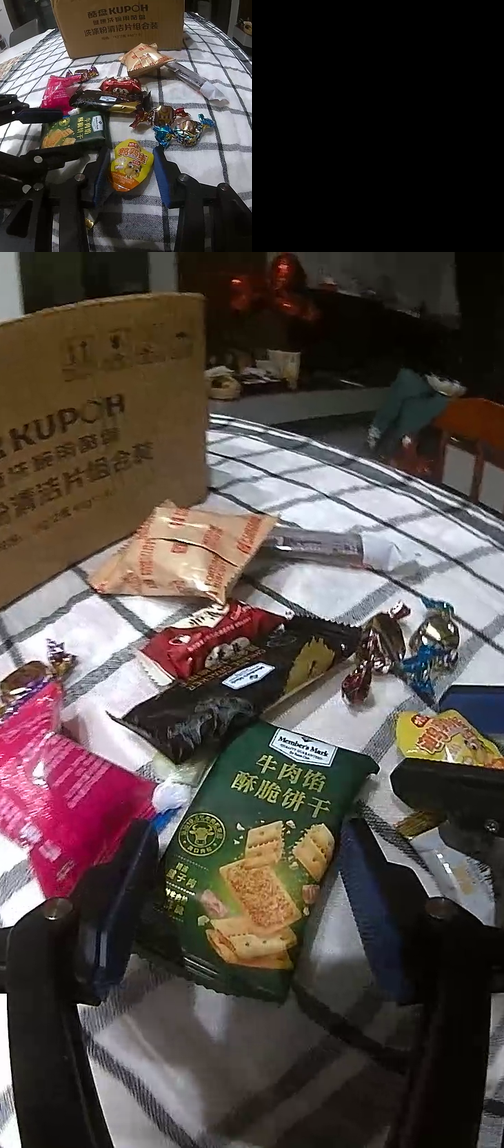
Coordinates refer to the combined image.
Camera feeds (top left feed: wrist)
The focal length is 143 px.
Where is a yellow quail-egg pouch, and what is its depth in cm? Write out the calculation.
Position in the image: (131, 165)
Opposite edges: (111, 162), (151, 170)
Apparent size = sqrt((151 - 111)^2 + (170 - 162)^2) = 41 px
Physical size ≈ 3.3 cm
Depth = focal length * physical size / apparent size = 143 * 3.3 / 41 = 11.5 cm
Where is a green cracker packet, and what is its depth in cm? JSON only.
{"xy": [76, 131], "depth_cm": 13.7}
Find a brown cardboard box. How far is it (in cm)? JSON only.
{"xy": [120, 19], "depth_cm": 20.6}
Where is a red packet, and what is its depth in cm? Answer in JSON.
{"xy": [121, 85], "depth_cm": 17.1}
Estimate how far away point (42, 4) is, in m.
1.104
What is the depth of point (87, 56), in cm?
26.7
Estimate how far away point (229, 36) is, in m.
1.842
